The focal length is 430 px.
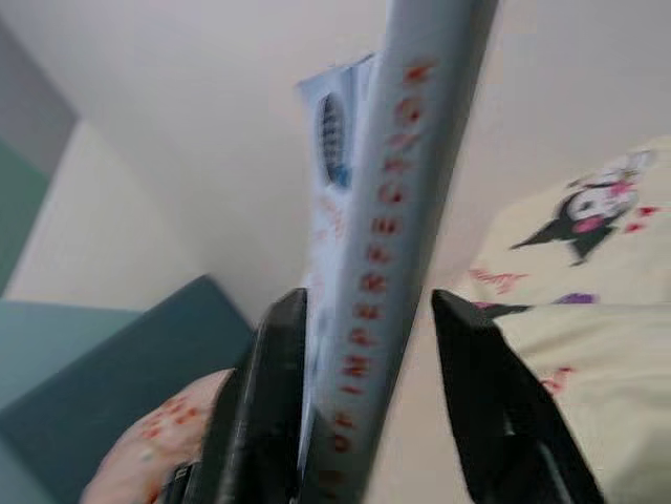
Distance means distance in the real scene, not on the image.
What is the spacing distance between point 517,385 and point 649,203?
68.0cm

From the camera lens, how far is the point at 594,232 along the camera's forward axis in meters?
0.65

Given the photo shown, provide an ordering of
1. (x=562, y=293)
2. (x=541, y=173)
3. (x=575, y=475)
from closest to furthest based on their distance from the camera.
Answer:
(x=575, y=475) < (x=562, y=293) < (x=541, y=173)

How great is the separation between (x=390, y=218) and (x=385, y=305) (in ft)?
0.05

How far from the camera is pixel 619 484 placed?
0.835ft

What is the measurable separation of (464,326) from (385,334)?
15 mm

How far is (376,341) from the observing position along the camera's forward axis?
77 millimetres

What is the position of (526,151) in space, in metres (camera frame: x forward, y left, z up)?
(0.829, -0.375, 0.186)

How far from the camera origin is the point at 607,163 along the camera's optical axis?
29.82 inches

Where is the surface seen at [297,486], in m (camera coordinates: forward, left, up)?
(0.071, 0.006, -0.040)

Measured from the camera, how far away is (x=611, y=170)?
2.405ft

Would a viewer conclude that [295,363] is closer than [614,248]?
Yes

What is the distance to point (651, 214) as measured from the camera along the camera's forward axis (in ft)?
1.91

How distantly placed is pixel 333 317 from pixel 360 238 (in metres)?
0.01

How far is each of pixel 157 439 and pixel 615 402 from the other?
45.80 inches

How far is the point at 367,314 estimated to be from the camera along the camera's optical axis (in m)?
0.08

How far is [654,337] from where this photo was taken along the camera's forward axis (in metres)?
0.32

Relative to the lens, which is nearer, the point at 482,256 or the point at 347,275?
the point at 347,275

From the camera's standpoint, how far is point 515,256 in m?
0.77

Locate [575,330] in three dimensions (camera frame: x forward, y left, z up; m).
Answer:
(0.394, -0.223, -0.077)

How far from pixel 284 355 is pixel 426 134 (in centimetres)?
4.2

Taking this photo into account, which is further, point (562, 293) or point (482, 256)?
point (482, 256)

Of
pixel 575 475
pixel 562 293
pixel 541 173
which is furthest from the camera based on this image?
pixel 541 173
